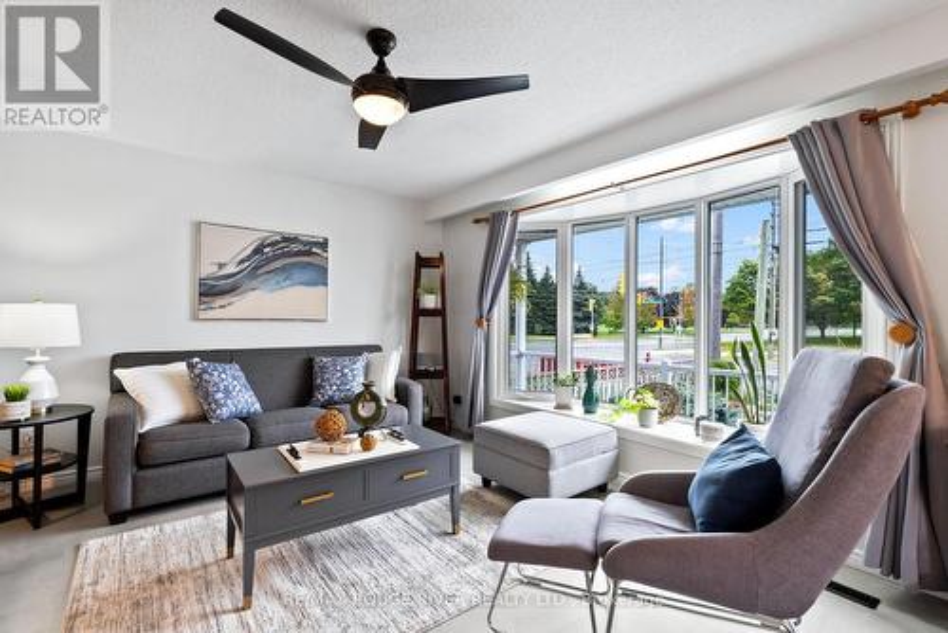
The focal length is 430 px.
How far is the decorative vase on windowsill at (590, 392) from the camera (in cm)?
341.1
